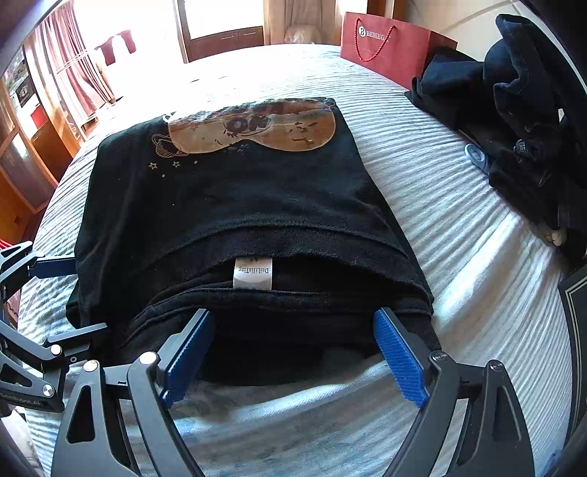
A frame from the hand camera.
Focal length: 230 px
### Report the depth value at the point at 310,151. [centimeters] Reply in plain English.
16.3 centimeters or so.

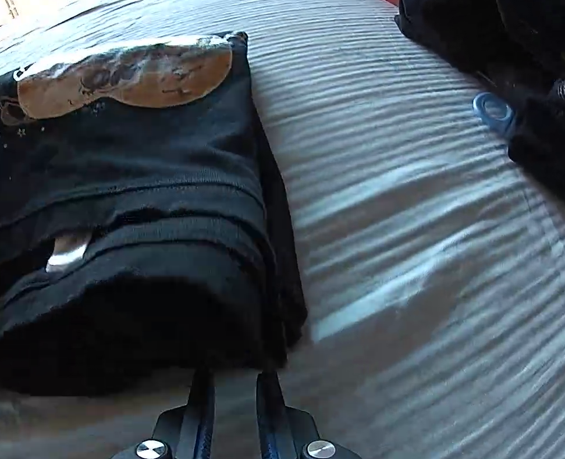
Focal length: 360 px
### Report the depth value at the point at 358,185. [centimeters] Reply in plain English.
18.8 centimeters or so.

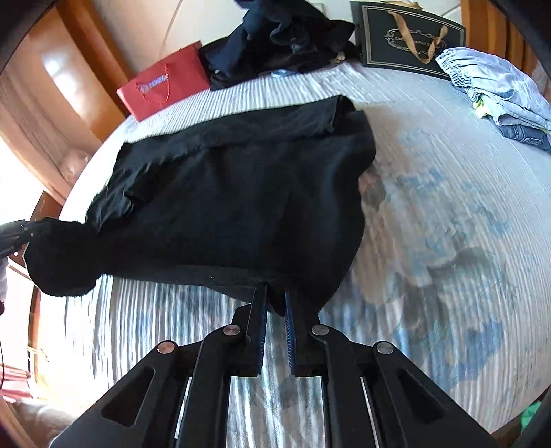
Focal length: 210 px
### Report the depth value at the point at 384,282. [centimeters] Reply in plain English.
14.8 centimeters or so.

